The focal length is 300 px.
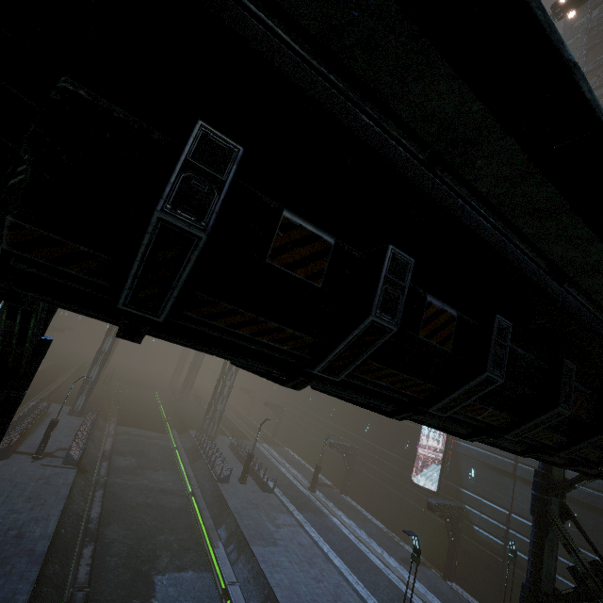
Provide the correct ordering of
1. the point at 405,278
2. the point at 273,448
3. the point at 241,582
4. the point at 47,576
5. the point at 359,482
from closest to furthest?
the point at 405,278, the point at 47,576, the point at 241,582, the point at 359,482, the point at 273,448

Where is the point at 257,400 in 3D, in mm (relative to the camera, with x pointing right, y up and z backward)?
(-8387, -19029, -57719)

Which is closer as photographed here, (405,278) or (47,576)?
(405,278)

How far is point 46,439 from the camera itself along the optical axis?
20000mm

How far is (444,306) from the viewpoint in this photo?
2.47 m

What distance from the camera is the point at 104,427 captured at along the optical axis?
105 feet

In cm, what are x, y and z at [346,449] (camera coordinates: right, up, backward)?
(475, -1573, -3197)

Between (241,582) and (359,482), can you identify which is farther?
(359,482)

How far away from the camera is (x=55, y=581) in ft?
41.5

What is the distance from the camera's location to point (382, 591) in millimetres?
17594

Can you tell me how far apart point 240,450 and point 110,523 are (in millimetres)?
15671

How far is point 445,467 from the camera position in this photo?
24688 mm

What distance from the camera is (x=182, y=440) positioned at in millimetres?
35219

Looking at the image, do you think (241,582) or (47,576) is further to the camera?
(241,582)

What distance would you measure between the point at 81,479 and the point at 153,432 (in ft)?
50.9

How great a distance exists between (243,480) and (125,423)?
18.4 meters

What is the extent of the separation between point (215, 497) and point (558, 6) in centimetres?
5017

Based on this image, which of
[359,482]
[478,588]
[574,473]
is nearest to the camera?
[574,473]

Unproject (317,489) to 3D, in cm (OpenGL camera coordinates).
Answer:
(159, -1920, -3080)

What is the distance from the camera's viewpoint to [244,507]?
22266 millimetres

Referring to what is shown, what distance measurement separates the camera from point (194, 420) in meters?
42.4

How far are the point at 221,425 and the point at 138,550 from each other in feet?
95.5

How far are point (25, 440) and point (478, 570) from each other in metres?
32.9
